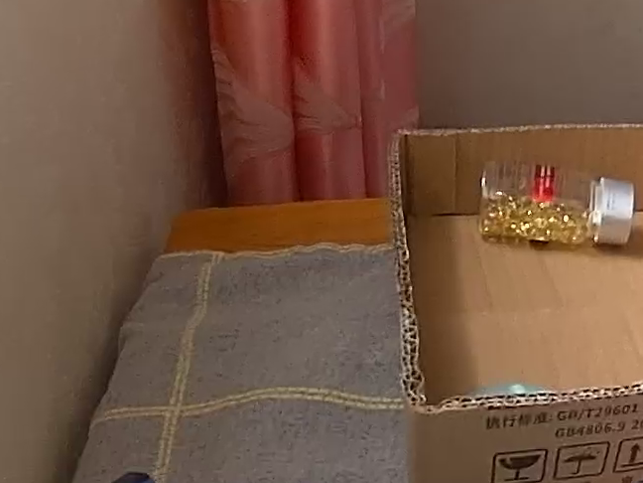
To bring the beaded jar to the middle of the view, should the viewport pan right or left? right
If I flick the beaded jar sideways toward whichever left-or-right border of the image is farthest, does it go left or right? left
